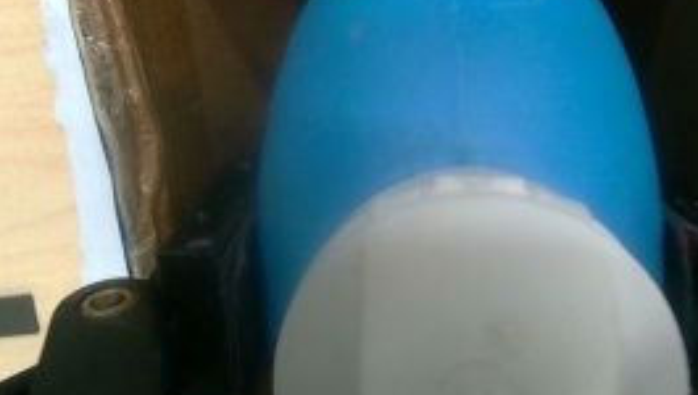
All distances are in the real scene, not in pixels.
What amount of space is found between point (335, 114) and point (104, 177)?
0.228 metres

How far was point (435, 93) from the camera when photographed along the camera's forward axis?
0.071 m

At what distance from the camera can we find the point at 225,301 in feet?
0.237

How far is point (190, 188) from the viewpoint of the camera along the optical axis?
0.268 ft

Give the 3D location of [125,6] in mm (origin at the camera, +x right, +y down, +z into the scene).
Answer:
(-32, -28, 82)

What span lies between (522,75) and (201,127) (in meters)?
0.046

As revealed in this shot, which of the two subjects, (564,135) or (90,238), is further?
(90,238)

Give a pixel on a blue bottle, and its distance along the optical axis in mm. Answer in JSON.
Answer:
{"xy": [456, 85], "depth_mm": 71}

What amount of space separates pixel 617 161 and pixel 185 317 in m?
0.059

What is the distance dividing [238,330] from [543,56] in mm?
53

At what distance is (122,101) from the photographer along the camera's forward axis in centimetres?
8.3

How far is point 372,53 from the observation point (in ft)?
0.245

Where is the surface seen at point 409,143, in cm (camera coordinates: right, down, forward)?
(0.8, -0.7, 7.1)

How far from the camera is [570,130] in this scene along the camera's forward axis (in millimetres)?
71

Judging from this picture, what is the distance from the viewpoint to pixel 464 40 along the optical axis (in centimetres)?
7.2

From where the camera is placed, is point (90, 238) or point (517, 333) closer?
point (517, 333)

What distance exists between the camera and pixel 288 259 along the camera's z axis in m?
0.078

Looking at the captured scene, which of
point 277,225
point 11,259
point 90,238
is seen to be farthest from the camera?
point 11,259
